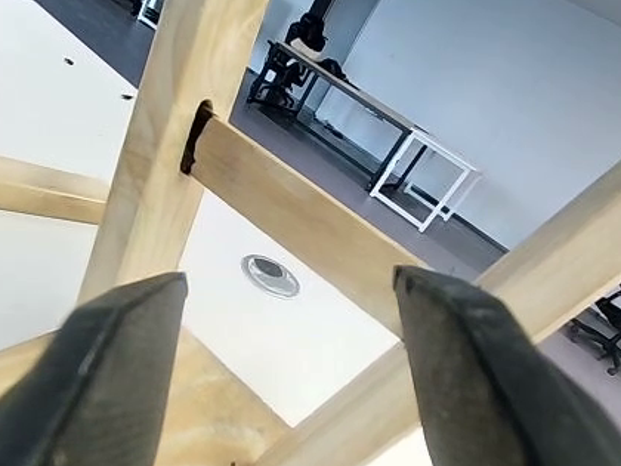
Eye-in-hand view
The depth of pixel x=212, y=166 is 17 centimeters.
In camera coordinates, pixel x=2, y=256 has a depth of 25 centimeters.
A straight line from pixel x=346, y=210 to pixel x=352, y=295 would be 3 centimeters long.
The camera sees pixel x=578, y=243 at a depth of 11 centimeters.
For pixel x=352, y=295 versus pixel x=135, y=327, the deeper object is pixel x=352, y=295.
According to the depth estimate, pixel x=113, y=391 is 7 centimeters from the camera.
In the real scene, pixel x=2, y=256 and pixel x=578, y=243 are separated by 27 centimeters, point to point.
